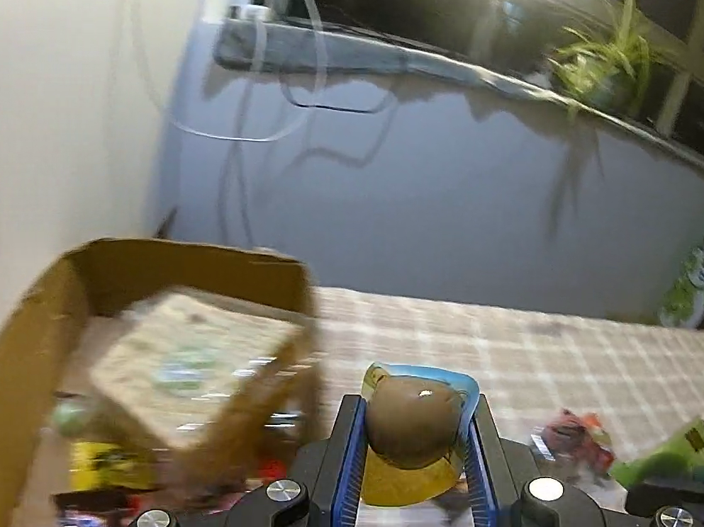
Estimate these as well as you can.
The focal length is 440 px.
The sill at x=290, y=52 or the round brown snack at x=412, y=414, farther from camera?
sill
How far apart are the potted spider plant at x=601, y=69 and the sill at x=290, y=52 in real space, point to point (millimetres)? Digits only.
523
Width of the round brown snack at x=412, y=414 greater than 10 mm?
yes
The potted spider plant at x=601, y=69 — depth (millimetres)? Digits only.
647
